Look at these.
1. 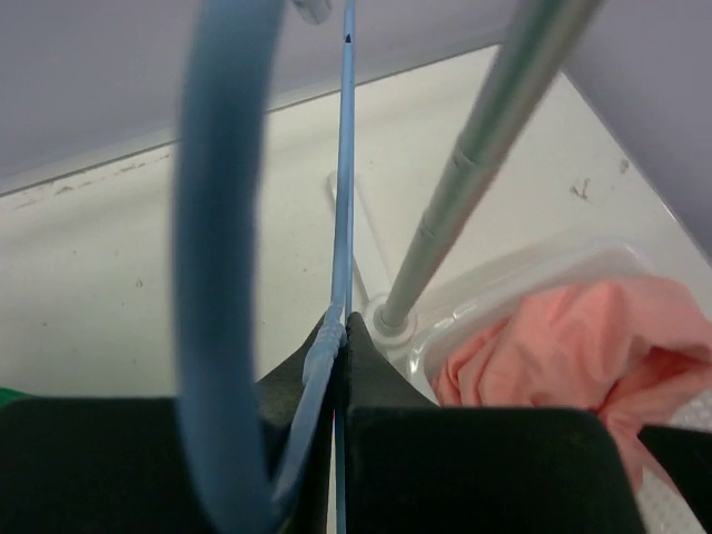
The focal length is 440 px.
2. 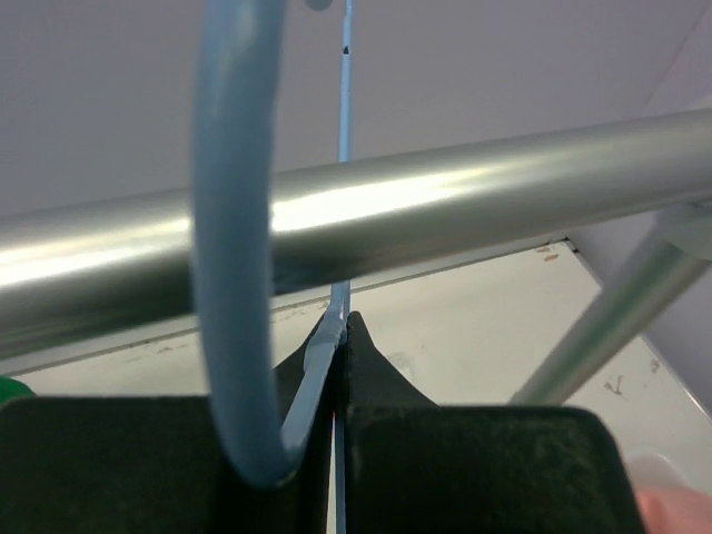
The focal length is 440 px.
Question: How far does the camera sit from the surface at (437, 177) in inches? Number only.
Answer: 2.8

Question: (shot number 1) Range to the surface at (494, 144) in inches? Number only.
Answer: 6.3

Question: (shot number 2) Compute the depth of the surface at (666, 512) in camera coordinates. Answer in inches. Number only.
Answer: 14.9

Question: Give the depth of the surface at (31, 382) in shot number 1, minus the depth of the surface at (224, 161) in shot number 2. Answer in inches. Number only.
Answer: 14.9

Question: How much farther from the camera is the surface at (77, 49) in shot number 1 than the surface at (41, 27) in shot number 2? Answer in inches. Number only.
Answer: 3.8

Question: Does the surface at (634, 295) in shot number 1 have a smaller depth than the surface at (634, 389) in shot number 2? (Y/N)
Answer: Y

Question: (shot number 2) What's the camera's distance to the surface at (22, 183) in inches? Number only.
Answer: 15.9

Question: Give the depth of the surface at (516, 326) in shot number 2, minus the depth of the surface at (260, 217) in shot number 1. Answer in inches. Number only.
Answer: 6.2

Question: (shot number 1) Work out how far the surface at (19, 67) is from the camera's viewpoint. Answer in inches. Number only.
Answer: 16.0

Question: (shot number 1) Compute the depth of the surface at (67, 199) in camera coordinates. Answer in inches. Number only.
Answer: 19.3

